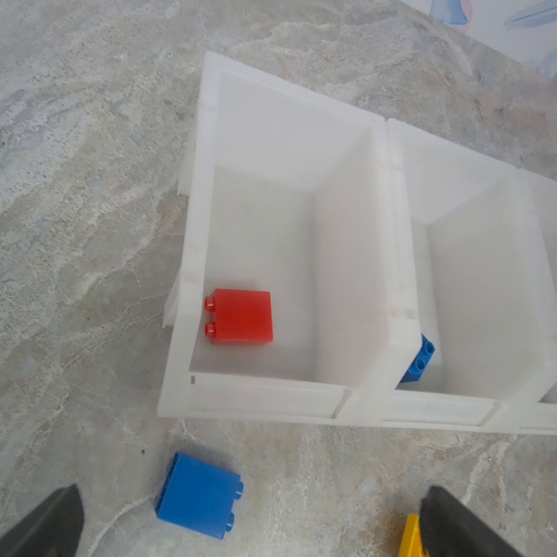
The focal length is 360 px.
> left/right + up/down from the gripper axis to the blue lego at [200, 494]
left: 1.1 in, down: 3.4 in
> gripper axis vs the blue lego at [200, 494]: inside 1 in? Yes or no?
no
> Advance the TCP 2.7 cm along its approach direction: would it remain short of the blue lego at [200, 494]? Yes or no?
yes
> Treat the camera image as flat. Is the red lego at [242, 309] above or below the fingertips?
above
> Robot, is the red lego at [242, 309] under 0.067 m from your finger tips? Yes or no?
no
